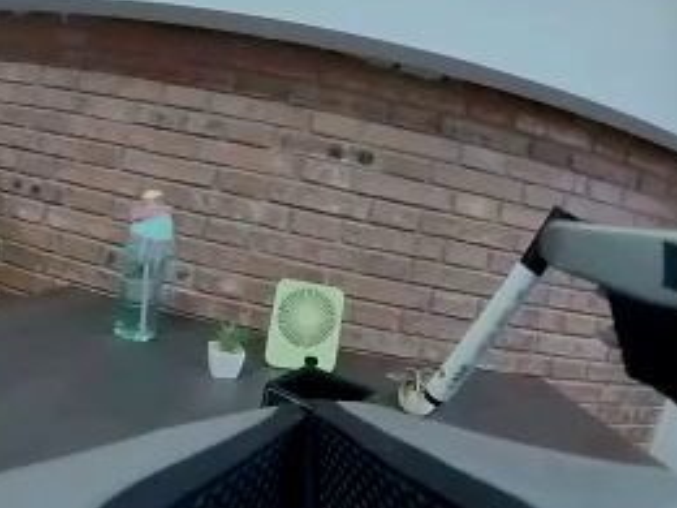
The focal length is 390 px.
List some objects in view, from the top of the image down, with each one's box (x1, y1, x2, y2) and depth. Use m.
- clear plastic bottle: [115, 190, 174, 341]; 0.679 m
- green square fan: [266, 279, 344, 373]; 0.744 m
- small potted plant: [208, 323, 247, 380]; 0.627 m

